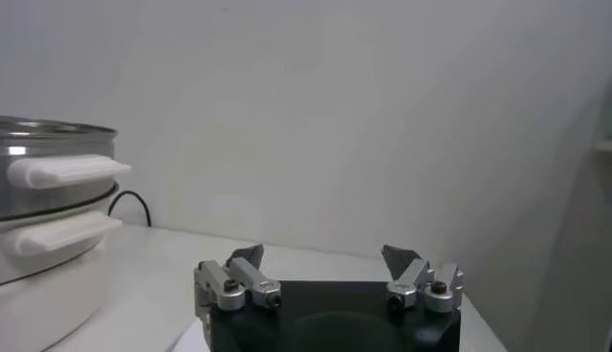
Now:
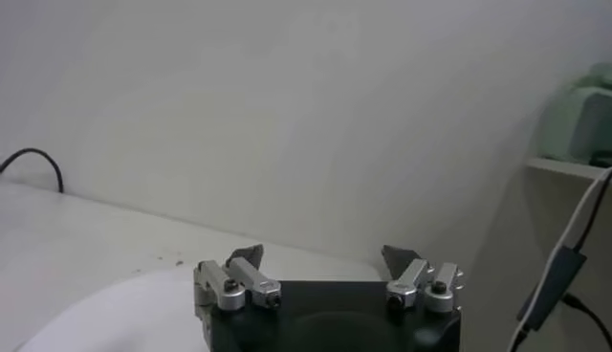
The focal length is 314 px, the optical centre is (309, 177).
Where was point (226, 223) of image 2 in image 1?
[295, 240]
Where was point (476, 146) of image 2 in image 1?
[535, 140]
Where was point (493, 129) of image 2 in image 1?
[552, 121]
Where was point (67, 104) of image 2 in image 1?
[150, 149]
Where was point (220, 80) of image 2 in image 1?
[278, 110]
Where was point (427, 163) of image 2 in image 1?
[486, 163]
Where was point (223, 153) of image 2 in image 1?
[287, 176]
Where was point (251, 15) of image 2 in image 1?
[301, 48]
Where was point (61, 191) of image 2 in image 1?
[149, 225]
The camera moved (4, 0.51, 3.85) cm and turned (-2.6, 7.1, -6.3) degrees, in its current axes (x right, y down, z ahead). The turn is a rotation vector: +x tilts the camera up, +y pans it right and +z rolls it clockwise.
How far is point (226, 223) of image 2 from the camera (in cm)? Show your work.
Match in image 1: (295, 240)
Lens distortion: small
Corrected for the turn = (295, 240) rotated by (2.6, -7.1, 6.3) degrees = (250, 222)
Shift in x = 250 - 226 = 24 px
Pixels from centre = 250 - 309 = -59 px
Depth = (focal length * move right - pixels from centre * move ahead) / shift = (314 * 4 - (-59) * 3.85) / 24 = (1256 - (-227.15)) / 24 = 1483.15 / 24 = 61.8 cm
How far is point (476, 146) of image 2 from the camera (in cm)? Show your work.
Match in image 1: (535, 140)
Lens distortion: small
Corrected for the turn = (535, 140) rotated by (2.6, -7.1, 6.3) degrees = (485, 150)
Shift in x = 485 - 476 = 9 px, too small to triangulate
Depth by eye ~ 60.2 cm
